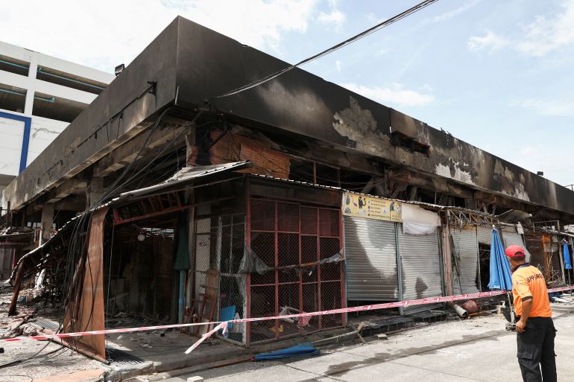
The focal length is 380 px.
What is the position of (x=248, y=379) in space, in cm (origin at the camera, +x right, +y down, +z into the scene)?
(-62, 305, 616)

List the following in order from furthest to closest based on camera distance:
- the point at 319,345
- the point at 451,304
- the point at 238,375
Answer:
the point at 451,304
the point at 319,345
the point at 238,375

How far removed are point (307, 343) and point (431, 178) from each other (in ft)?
33.1

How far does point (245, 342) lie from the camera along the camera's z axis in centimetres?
780

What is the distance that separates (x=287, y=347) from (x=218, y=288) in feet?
6.63

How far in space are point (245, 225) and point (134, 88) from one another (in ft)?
16.8

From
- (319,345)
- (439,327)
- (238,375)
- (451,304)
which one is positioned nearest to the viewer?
(238,375)

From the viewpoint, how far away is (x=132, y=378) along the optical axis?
243 inches

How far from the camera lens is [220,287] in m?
8.81

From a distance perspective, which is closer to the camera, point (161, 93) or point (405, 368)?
point (405, 368)

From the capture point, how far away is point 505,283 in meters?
12.2

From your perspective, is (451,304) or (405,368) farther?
(451,304)

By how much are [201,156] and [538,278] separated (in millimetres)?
6968

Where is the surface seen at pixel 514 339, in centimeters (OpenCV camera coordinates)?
(518, 339, 866)

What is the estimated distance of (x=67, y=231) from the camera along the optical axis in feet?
31.7

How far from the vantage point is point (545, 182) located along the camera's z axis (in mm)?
24359

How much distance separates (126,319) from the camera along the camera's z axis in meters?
11.2

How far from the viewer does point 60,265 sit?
1281 cm

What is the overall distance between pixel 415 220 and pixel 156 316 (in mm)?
8479

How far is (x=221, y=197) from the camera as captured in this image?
8.85 metres

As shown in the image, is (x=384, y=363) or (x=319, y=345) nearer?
(x=384, y=363)

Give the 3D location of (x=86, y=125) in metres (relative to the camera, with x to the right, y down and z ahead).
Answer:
(-6.95, -2.27, 13.18)

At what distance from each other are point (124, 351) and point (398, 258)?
7.84 metres
